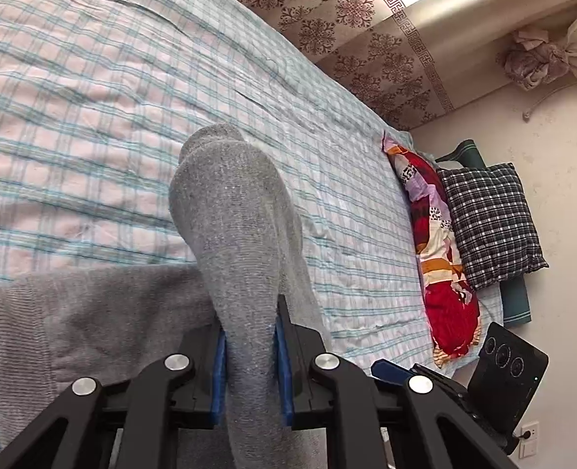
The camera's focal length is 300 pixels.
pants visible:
yes
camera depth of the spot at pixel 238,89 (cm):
40.7
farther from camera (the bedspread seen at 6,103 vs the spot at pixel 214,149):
bedspread seen at 6,103
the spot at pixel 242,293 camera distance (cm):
10.1
